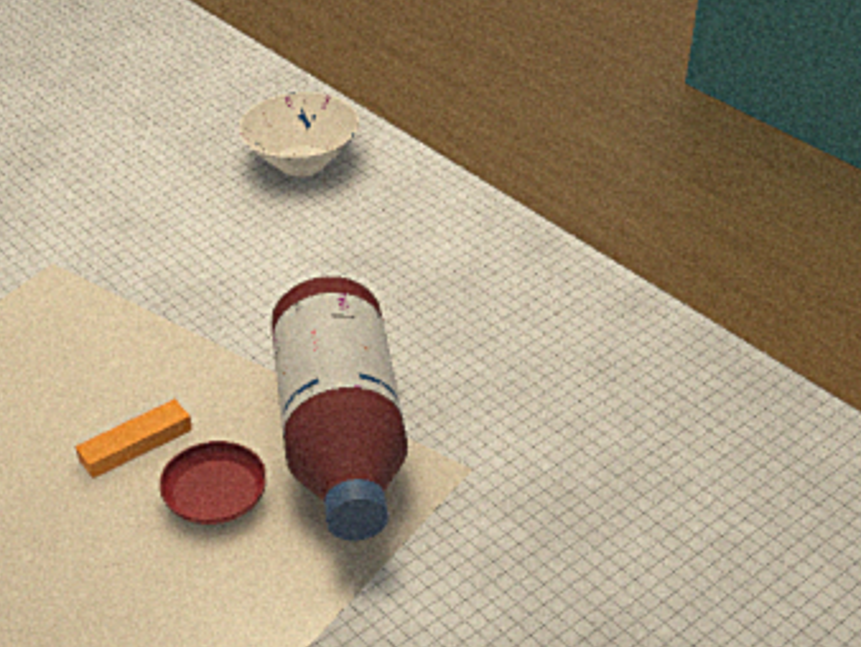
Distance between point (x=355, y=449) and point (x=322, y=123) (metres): 0.353m
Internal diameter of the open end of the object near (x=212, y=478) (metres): 0.054m
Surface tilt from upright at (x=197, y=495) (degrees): 90°
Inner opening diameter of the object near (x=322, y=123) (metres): 0.078m
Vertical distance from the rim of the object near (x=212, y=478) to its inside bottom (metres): 0.009m
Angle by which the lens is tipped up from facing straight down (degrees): 50°
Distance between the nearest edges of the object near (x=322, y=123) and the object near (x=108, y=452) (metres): 0.212m
